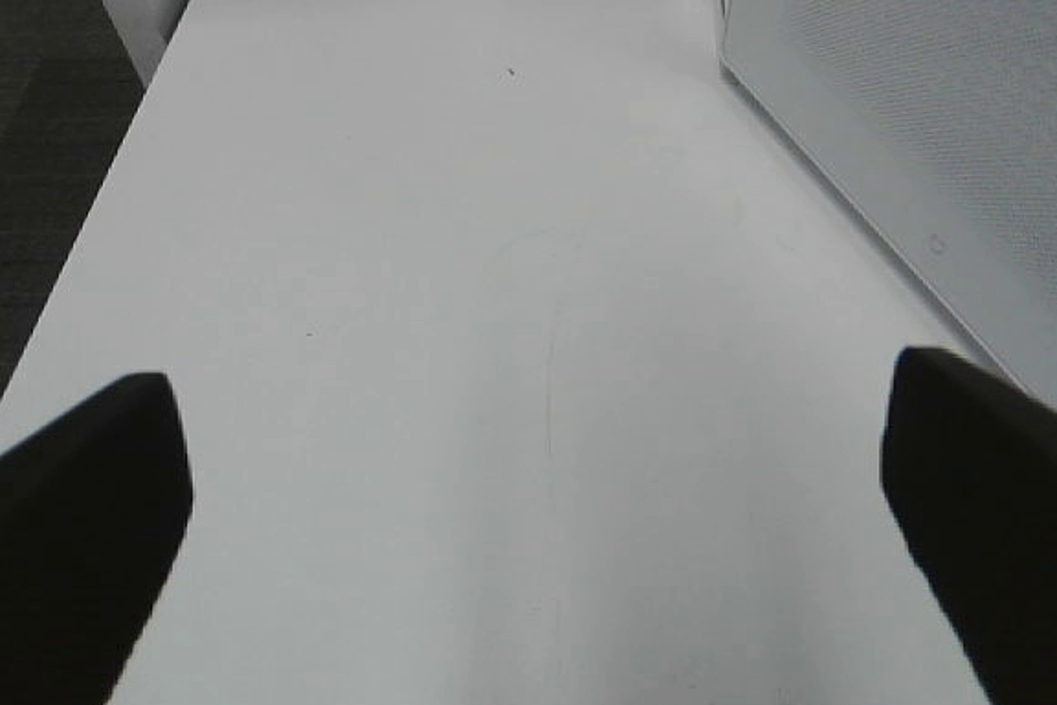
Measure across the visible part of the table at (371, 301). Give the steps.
True size: about 42.3 cm
Edge pixels: (50, 301), (920, 301)
Apparent size = 920 - 50 = 870 px
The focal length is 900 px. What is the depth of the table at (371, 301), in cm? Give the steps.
Distance from the camera = focal length * true size / apparent size = 900 * 42.3 / 870 = 43.8 cm
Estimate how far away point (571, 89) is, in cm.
53.8
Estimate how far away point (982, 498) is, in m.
0.101
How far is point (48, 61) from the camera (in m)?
1.708
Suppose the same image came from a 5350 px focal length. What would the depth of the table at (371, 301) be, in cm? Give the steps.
Distance from the camera = focal length * true size / apparent size = 5350 * 42.3 / 870 = 260.1 cm
